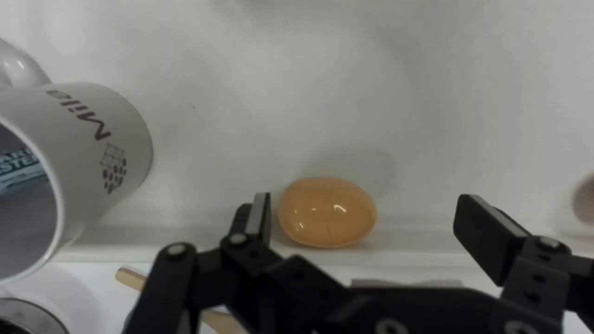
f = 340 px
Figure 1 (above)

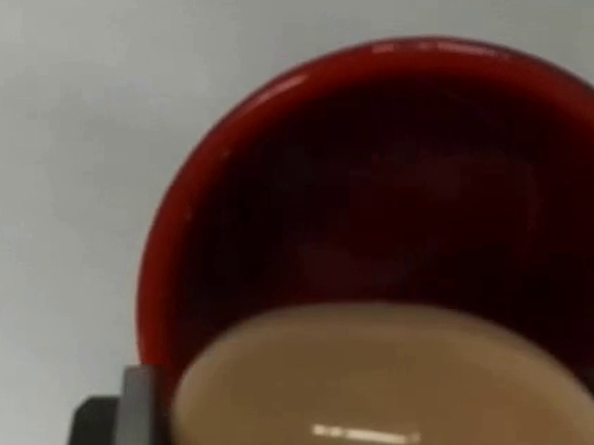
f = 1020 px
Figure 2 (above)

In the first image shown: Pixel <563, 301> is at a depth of 0.084 m.
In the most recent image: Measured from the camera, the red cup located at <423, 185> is 0.225 m away.
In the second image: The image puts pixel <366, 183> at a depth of 0.227 m.
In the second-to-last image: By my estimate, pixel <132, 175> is 0.205 m from the camera.
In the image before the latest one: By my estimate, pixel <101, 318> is 0.263 m from the camera.
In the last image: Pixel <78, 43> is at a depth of 0.248 m.
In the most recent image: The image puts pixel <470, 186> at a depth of 0.223 m.
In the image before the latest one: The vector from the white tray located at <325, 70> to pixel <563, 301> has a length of 0.170 m.
